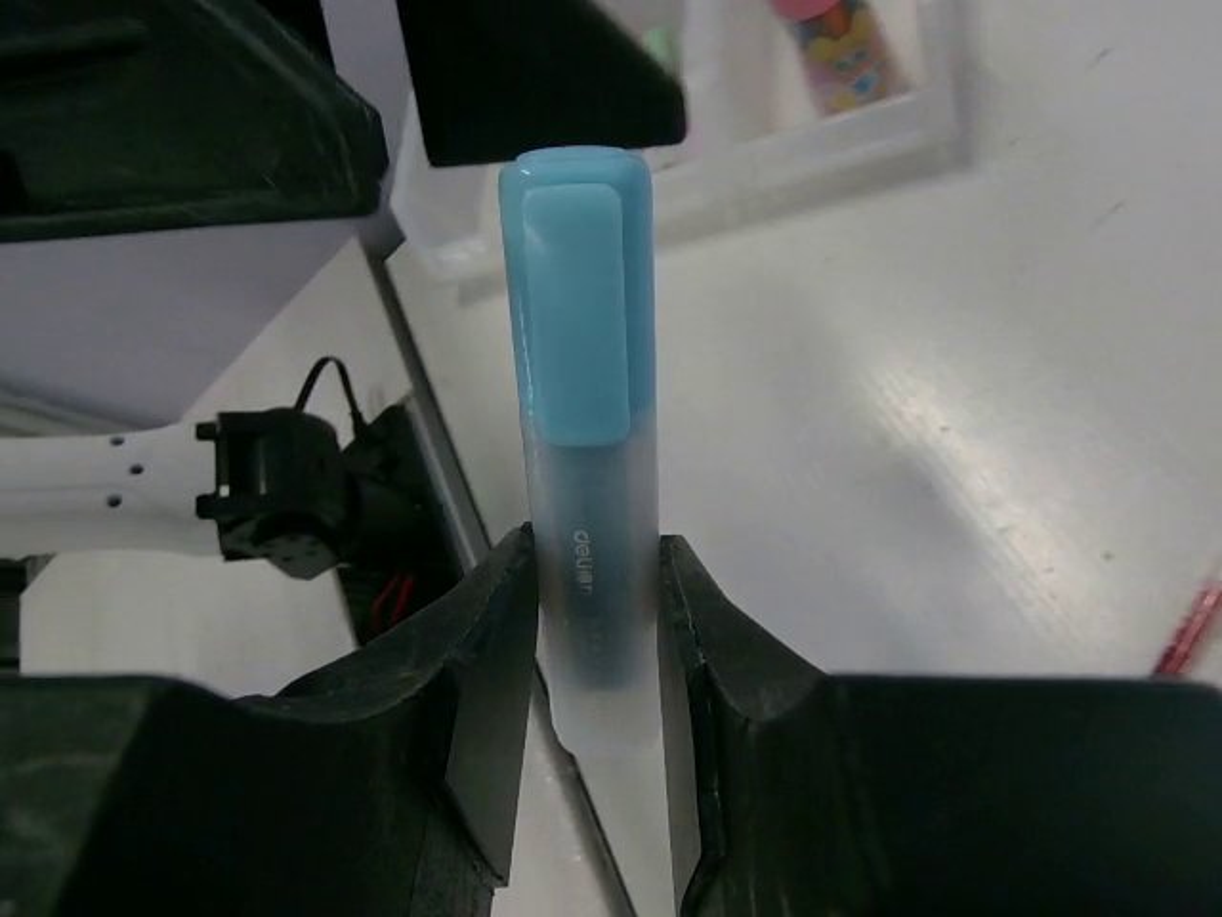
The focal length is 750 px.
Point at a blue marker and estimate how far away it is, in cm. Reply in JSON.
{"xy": [579, 201], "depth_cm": 10.8}
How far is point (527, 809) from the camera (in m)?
0.419
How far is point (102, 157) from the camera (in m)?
0.110
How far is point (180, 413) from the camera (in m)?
0.741
